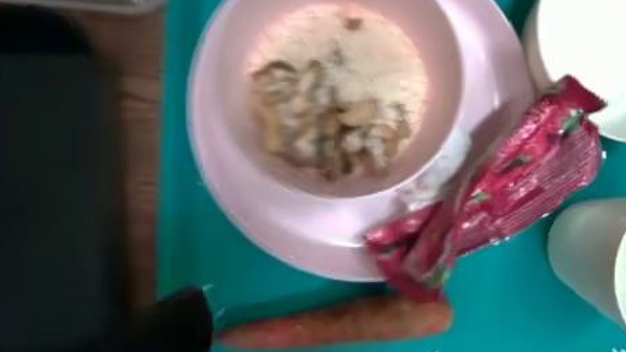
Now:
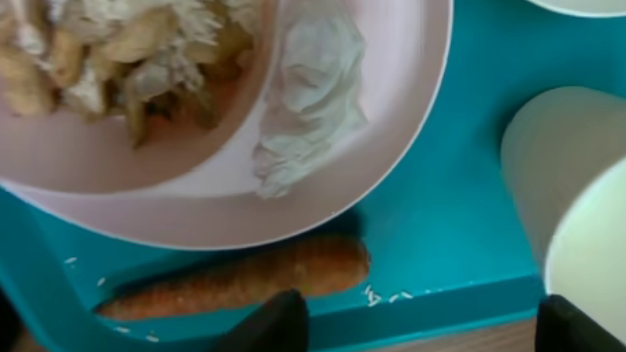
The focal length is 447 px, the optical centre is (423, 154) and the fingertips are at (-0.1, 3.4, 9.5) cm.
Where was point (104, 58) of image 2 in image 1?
[337, 120]
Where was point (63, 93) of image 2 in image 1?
[291, 143]
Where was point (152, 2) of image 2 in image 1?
[371, 96]
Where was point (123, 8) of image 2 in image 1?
[356, 96]
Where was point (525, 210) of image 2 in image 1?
[574, 275]
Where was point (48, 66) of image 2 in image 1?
[294, 123]
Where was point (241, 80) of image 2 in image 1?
[398, 156]
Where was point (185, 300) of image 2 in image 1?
[302, 328]
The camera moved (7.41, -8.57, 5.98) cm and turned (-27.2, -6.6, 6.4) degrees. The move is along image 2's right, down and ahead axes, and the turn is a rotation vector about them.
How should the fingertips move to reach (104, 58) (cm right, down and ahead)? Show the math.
Same point in image 1: (337, 120)
Lens distortion: small
With the camera's turn undone = (337, 120) rotated by (27.2, 6.6, -6.4) degrees = (364, -108)
Disparity in x = 364 − 104 = 260 px
Pixels from centre = 364 − 423 = -59 px
Depth = (focal length × move right − pixels from centre × move ahead) ÷ disparity = (447 × 7.41 − (-59) × 5.98) ÷ 260 = (3312.27 − (-352.82)) ÷ 260 = 3665.09 ÷ 260 = 14.1 cm
Right of the camera ≈ -10.2 cm
Down from the camera ≈ -3.1 cm
Offset = (right, down, depth) − fingertips = (-10.2, -3.1, 14.1) − (-0.1, 3.4, 9.5) = (-10.1, -6.5, 4.6) cm
Would closing now pinch that exact spot? no
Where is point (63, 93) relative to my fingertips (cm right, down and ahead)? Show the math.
Same point in image 1: (291, 143)
Lens distortion: small
With the camera's turn undone = (291, 143) rotated by (27.2, 6.6, -6.4) degrees = (320, -71)
Disparity in x = 320 − 63 = 257 px
Pixels from centre = 320 − 423 = -103 px
Depth = (focal length × move right − pixels from centre × move ahead) ÷ disparity = (447 × 7.41 − (-103) × 5.98) ÷ 257 = (3312.27 − (-615.94)) ÷ 257 = 3928.21 ÷ 257 = 15.3 cm
Right of the camera ≈ -12.5 cm
Down from the camera ≈ -2.1 cm
Offset = (right, down, depth) − fingertips = (-12.5, -2.1, 15.3) − (-0.1, 3.4, 9.5) = (-12.4, -5.5, 5.8) cm
Would closing now pinch that exact spot? no
